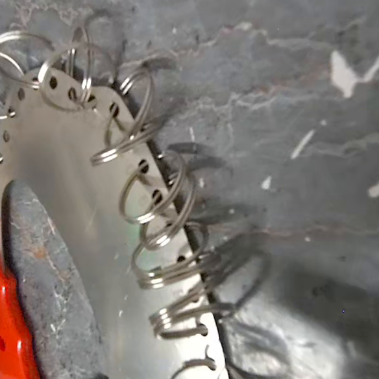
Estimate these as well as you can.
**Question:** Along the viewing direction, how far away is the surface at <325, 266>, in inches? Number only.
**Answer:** 4.1

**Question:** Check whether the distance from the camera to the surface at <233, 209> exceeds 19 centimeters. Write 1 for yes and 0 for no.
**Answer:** 0

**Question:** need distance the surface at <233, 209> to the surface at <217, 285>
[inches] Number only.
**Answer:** 0.9

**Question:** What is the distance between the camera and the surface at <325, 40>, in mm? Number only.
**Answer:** 97

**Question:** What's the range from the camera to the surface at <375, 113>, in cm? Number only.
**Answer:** 9.2

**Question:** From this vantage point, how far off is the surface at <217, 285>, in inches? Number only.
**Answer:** 4.9

